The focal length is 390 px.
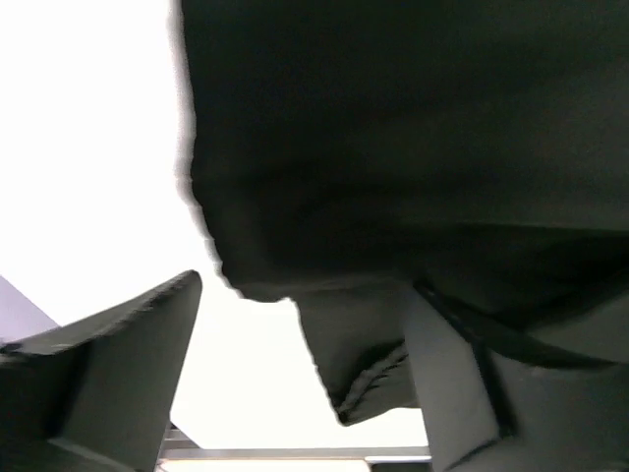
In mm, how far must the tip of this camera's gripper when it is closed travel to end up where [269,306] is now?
60

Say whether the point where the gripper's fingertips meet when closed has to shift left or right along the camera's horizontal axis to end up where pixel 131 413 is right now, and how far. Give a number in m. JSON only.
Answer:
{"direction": "left", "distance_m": 0.041}

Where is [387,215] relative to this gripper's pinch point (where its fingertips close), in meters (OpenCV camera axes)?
(0.034, -0.026, 0.000)

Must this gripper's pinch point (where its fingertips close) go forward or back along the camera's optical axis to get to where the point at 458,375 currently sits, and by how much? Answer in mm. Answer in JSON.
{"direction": "back", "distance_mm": 56}

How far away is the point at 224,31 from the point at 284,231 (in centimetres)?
7.6

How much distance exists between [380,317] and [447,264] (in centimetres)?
5.0

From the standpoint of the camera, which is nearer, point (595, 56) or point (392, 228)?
point (595, 56)

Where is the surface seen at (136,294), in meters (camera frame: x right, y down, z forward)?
(-0.096, 0.030, 0.207)

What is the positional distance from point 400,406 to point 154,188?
0.203m

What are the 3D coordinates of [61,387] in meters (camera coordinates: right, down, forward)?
(-0.048, 0.028, 0.072)

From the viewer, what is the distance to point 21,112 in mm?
139

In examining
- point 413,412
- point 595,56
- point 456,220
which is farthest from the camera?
point 413,412

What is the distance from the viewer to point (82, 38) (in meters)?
0.120

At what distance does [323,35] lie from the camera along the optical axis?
113 millimetres

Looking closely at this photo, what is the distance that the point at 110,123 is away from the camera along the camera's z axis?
13.9 centimetres

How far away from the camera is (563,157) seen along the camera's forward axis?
12.7cm

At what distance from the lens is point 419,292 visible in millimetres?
128

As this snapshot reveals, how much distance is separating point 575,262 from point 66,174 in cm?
20.8

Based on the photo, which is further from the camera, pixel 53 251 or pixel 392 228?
pixel 53 251

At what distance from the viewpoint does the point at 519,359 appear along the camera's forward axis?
0.068 meters

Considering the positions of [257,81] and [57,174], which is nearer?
[257,81]

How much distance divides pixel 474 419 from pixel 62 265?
0.199m

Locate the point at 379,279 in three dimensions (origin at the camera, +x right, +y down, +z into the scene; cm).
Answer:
(2.9, 1.8, 17.1)

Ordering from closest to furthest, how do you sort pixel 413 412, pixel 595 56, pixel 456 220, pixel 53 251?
pixel 595 56, pixel 456 220, pixel 53 251, pixel 413 412

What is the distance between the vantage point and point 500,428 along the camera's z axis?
7.2cm

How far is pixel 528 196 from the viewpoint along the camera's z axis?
0.136 m

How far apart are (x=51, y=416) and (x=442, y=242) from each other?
0.438 ft
